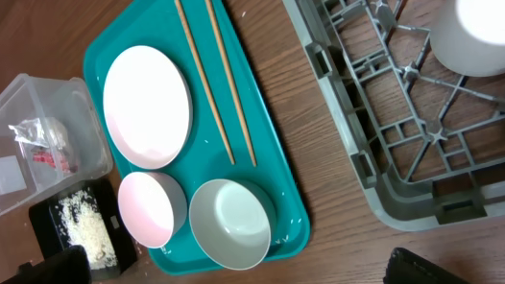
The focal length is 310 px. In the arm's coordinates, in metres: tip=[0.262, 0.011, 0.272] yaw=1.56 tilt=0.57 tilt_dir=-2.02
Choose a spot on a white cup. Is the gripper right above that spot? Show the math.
White cup: at (493, 23)
Spot straight below the gripper: (350, 157)
Gap right in the image ≈ 0.074 m
Gap up in the image ≈ 0.090 m
Image right, in the arm's axes = (cos(yaw), sin(yaw)) = (cos(1.56), sin(1.56)) = (0.011, 1.000)
Image up, in the arm's axes = (-sin(yaw), cos(yaw)) = (-1.000, 0.011)
Move = gap right * image right + gap up * image up = 0.074 * (0.011, 1.000) + 0.090 * (-1.000, 0.011) = (-0.089, 0.075) m
Goal = tip + move = (0.262, 0.011) + (-0.089, 0.075) = (0.173, 0.086) m
Distance to move = sqrt((-0.089)^2 + 0.075^2) = 0.116 m
Lined up (within 0.02 m)? 0.116 >= 0.02, so no
